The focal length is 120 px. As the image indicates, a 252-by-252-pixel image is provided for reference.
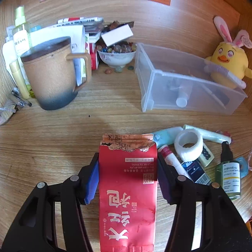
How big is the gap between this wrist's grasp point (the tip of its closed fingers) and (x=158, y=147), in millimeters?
45

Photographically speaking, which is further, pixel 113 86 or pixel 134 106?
pixel 113 86

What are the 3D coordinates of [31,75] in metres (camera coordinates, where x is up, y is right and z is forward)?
(0.075, -0.140, 0.123)

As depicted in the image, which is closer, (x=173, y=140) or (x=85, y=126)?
(x=173, y=140)

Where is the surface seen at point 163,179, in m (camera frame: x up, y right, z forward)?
(-0.042, 0.029, 0.084)

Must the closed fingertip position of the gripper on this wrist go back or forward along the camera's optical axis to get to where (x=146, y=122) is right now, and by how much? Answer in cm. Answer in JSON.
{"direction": "forward", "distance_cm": 5.7}

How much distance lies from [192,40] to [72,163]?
0.486 metres

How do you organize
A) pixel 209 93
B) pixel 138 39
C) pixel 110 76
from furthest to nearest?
pixel 138 39
pixel 110 76
pixel 209 93

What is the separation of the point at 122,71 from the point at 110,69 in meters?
0.032

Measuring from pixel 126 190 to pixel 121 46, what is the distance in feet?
1.042

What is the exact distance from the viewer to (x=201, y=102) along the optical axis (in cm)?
19.3

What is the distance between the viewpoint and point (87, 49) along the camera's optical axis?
0.216m

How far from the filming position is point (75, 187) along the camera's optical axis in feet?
0.218

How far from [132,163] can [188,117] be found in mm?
158

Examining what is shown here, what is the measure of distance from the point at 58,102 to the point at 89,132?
8.0cm

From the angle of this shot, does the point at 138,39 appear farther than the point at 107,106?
Yes

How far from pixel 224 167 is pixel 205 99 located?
5.11 inches

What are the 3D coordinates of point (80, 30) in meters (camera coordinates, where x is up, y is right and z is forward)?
(0.167, -0.081, 0.147)

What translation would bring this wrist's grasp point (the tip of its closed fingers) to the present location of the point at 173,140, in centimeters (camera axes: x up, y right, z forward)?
(1.5, 6.2, 2.4)

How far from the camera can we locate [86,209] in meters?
0.105

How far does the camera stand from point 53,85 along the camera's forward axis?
15.2 cm

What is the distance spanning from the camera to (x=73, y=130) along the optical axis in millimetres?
169

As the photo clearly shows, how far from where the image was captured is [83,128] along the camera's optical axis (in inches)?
6.82

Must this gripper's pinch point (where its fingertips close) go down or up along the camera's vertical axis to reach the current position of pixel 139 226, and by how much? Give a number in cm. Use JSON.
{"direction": "down", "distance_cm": 6.0}

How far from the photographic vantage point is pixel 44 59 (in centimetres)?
11.4

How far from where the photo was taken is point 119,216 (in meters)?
0.086

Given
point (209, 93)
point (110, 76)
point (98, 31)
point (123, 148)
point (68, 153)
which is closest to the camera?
point (123, 148)
